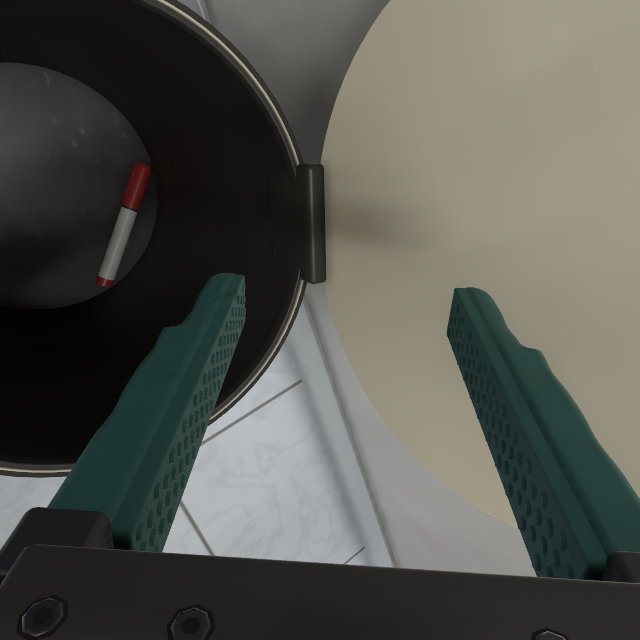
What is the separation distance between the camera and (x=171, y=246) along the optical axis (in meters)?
0.522

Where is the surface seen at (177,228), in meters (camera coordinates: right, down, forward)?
(-0.141, -0.091, 0.517)

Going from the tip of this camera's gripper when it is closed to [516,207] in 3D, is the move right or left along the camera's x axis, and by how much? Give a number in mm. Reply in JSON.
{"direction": "right", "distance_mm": 67}

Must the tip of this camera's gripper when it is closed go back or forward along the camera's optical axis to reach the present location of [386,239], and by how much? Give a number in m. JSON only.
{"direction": "forward", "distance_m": 0.099}

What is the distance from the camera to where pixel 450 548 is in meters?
0.639

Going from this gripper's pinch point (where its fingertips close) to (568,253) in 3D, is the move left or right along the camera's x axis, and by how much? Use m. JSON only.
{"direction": "right", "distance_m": 0.082}

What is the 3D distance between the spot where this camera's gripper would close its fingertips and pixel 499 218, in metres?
0.084

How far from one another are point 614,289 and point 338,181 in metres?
0.156

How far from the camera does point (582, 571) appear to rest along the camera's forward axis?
0.076 meters

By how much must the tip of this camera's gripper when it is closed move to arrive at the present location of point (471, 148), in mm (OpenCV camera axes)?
(53, -65, 45)

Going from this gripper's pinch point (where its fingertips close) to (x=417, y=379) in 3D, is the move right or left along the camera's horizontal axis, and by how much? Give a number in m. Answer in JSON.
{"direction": "right", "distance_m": 0.042}

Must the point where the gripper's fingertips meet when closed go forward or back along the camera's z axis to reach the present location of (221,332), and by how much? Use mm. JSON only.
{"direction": "back", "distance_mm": 35}

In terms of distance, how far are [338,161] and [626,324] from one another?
0.167m

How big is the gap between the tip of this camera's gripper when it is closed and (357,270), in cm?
12.6

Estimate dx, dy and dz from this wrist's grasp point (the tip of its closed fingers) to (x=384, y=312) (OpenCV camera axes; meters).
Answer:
(0.026, 0.001, 0.113)

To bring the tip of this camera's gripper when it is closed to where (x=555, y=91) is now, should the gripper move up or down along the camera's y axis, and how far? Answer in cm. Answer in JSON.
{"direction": "up", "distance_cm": 7.4}

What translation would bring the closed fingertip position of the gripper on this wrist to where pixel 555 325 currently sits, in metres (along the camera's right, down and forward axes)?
(0.082, 0.007, 0.032)

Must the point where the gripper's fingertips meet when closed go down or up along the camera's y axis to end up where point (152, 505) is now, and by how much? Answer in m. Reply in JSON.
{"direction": "down", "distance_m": 0.035}

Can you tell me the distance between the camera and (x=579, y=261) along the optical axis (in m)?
0.187

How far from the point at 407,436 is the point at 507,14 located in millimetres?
202
